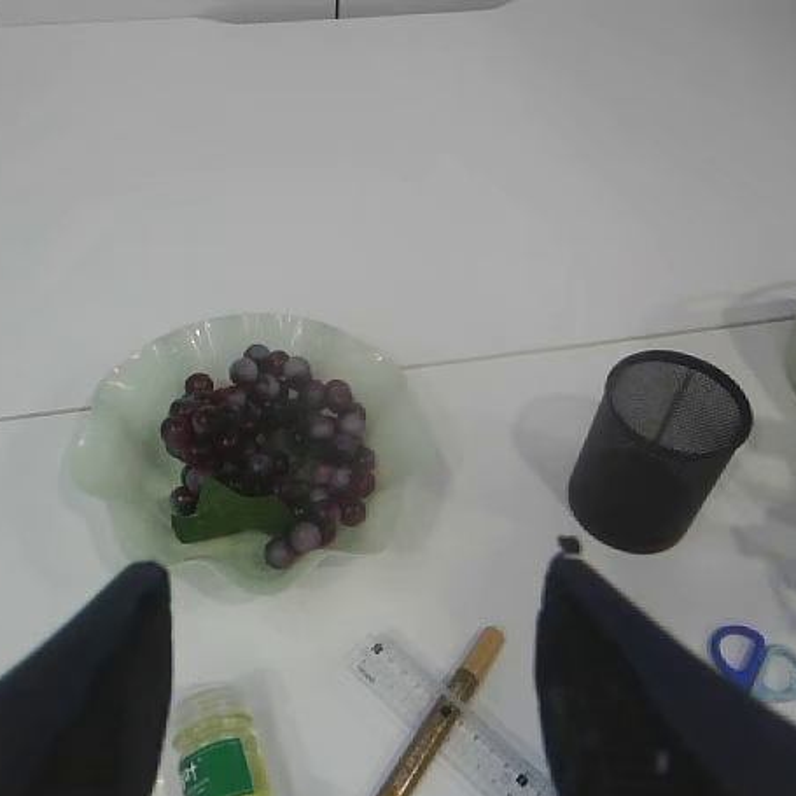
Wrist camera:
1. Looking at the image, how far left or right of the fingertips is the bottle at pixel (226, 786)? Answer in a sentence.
The lateral move that lines the hand up with the bottle at pixel (226, 786) is 6 cm left.
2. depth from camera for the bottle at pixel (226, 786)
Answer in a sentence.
The distance from the camera to the bottle at pixel (226, 786) is 40 cm.
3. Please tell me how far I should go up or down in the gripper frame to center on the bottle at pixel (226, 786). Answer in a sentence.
In gripper coordinates, the vertical delta from the gripper's pointing axis to the bottle at pixel (226, 786) is 24 cm down.
